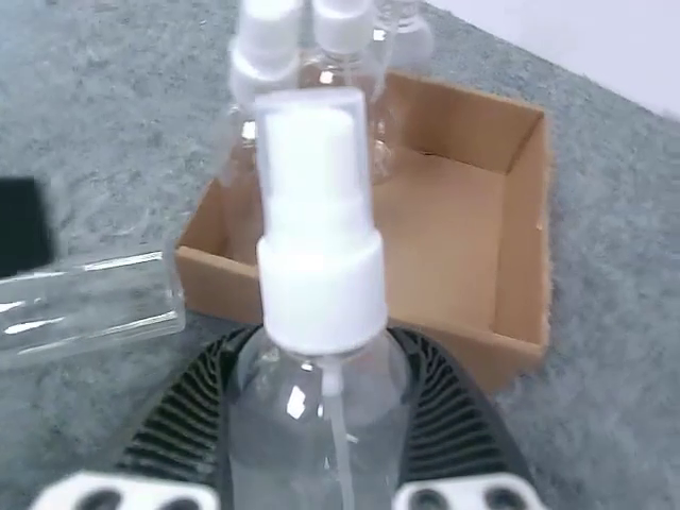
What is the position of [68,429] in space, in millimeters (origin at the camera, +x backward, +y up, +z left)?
(-204, -74, 120)

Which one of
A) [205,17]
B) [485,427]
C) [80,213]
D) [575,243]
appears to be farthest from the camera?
[205,17]

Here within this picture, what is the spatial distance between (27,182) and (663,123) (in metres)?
0.431

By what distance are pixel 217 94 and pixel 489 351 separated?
0.250 metres

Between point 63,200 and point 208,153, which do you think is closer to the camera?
point 63,200

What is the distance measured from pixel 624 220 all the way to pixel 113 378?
1.003ft

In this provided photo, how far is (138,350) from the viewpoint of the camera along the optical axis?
0.226 m

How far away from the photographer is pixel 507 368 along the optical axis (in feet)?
0.669

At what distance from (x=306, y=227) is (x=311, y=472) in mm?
52

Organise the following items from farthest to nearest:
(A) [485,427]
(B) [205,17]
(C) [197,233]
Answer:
(B) [205,17] > (C) [197,233] > (A) [485,427]

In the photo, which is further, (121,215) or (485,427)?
(121,215)

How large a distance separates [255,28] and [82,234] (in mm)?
173

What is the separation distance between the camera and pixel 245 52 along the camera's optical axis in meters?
0.145

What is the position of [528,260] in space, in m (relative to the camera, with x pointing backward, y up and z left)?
(-0.238, -0.002, -0.088)

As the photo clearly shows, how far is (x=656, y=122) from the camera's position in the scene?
0.361 meters

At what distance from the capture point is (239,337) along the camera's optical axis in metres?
0.118

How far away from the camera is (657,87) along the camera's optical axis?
1.151 ft

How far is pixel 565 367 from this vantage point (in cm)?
25.0

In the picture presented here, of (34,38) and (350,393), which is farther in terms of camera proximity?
(34,38)

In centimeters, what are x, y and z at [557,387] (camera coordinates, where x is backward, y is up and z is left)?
(-24.3, -6.6, -10.4)

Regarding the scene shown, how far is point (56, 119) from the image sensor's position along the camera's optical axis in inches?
11.74

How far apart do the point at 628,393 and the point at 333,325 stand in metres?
0.217

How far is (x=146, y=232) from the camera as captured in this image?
0.260 metres
